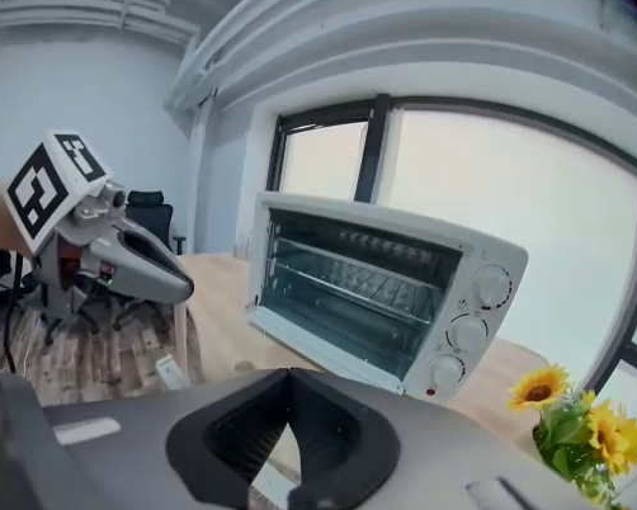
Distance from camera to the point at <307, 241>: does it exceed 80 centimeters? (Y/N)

N.

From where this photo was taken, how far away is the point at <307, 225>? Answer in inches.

I'd say 13.6 inches.

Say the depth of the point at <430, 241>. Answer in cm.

Maybe 23.0 centimeters.

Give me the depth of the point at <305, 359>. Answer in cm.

About 31.2 centimeters.

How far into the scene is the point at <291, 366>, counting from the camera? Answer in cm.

The point at <291, 366> sits about 28.9 centimeters away.

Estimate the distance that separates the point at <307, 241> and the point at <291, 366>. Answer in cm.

That's roughly 22.1 centimeters.

